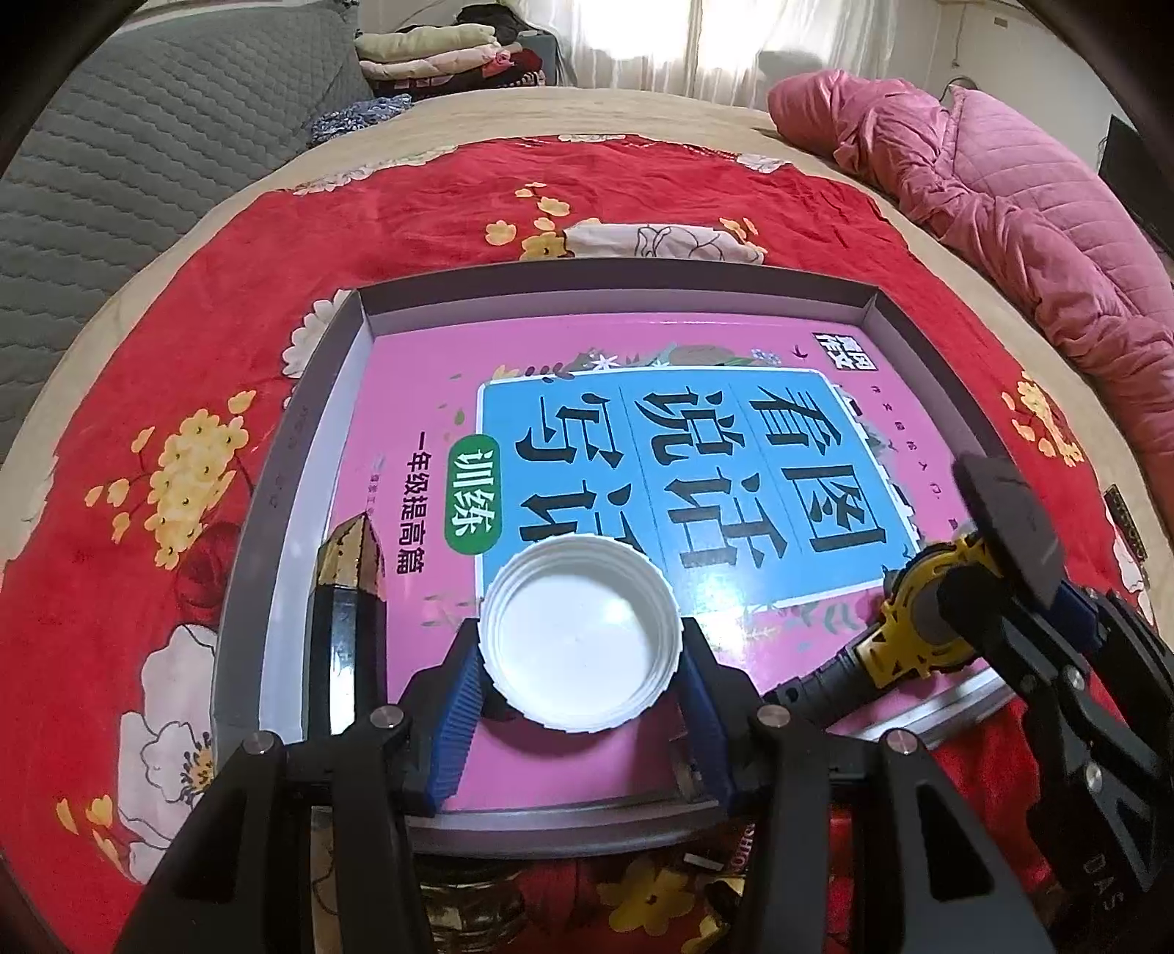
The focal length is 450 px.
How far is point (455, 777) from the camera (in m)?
0.08
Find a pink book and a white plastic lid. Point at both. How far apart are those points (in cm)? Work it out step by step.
Pink book: at (412, 382), depth ≈ 18.7 cm
White plastic lid: at (580, 639), depth ≈ 11.3 cm
Offset across the image ≈ 11.9 cm
Depth offset = 18.7 - 11.3 = 7.4 cm
Total distance = √(offset across the image² + depth offset²) = √(11.9² + 7.4²) = 14.0 cm
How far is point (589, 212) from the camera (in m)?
0.28
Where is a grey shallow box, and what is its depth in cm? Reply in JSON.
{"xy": [294, 470], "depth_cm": 14.0}
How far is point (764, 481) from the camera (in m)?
0.16
